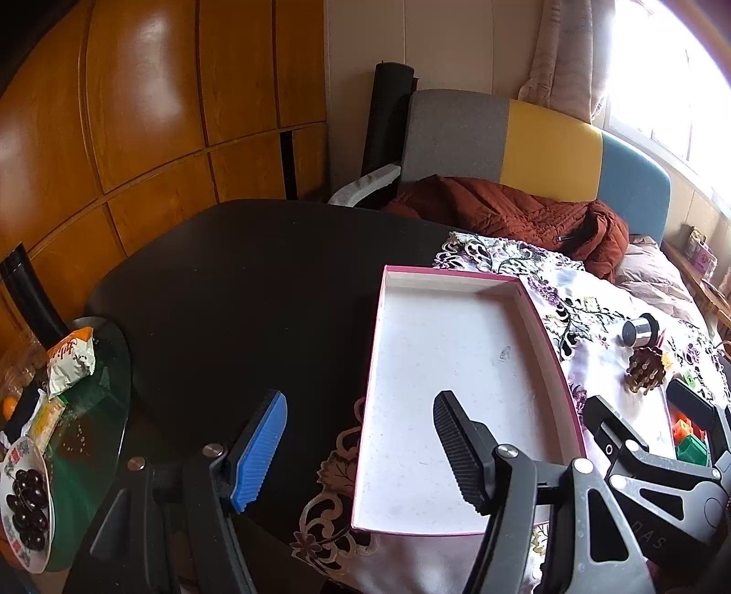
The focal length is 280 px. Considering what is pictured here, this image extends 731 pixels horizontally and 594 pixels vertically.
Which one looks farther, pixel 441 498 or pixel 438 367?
pixel 438 367

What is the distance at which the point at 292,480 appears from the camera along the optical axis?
19.5cm

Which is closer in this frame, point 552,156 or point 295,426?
point 295,426

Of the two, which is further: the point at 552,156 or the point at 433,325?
the point at 552,156

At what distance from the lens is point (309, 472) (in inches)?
7.93

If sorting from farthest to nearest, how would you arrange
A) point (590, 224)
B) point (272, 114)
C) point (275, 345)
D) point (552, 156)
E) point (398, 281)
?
1. point (272, 114)
2. point (552, 156)
3. point (590, 224)
4. point (398, 281)
5. point (275, 345)

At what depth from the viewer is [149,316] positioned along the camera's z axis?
0.350 metres

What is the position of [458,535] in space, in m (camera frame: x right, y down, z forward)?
(0.063, 0.138, 0.133)

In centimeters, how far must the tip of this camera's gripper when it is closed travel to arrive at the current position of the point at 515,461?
7.9

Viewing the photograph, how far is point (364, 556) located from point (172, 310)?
398 mm

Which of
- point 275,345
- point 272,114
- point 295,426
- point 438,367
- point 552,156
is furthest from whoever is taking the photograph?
point 272,114

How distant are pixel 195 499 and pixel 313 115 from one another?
4.821 feet

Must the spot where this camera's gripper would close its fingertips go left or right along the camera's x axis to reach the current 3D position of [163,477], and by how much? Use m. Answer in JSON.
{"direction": "left", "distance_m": 0.060}

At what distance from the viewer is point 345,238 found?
485mm

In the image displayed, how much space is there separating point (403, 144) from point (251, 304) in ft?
3.198

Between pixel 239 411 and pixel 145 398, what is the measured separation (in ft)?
0.438

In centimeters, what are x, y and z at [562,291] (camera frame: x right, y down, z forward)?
(32.9, -4.5, 36.7)

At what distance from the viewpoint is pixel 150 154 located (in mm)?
519

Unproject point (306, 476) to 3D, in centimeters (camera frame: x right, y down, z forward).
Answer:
(-4.2, 12.6, 19.9)

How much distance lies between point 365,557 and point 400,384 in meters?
0.158

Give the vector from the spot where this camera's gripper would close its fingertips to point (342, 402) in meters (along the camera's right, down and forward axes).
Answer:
(-0.015, 0.042, 0.121)

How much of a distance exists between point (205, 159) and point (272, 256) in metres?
0.602

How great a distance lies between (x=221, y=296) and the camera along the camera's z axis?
0.375 meters

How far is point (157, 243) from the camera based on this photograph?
543 mm

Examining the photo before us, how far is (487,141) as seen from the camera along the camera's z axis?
0.774 meters

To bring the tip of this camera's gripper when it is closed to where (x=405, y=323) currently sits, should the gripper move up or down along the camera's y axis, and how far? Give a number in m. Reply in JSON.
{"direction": "up", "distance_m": 0.030}

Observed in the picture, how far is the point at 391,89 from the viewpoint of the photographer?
869 millimetres
